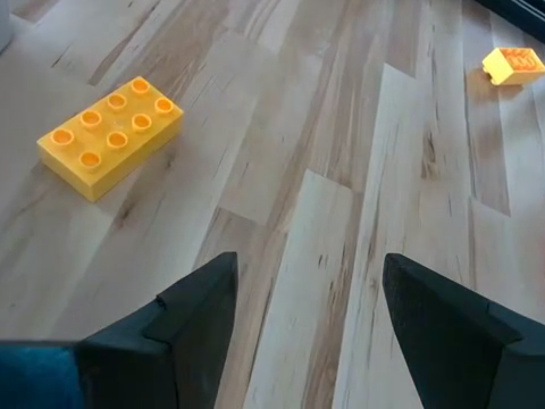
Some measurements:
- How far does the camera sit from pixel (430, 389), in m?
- 0.081 m, roughly.
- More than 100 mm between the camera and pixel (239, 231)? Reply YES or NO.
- YES
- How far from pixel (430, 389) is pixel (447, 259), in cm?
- It comes to 18.3 cm.
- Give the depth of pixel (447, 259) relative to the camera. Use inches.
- 9.6 in, roughly.
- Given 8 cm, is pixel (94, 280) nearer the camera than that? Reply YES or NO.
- NO
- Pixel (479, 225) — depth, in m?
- Estimated at 0.269 m.
